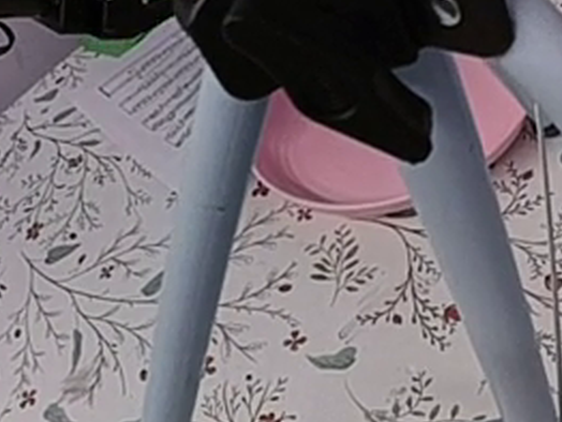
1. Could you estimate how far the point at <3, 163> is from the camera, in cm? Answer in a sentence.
The estimated depth of the point at <3, 163> from the camera is 67.1 cm.
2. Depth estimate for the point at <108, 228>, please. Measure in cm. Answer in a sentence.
Relative to the camera, the point at <108, 228> sits at a depth of 53.1 cm.
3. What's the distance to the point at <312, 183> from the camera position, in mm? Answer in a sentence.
The camera is separated from the point at <312, 183> by 467 mm.
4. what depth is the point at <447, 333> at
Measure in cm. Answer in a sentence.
Seen from the camera, the point at <447, 333> lies at a depth of 35.6 cm.
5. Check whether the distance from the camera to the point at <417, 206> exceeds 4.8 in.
Yes
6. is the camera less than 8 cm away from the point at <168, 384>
No
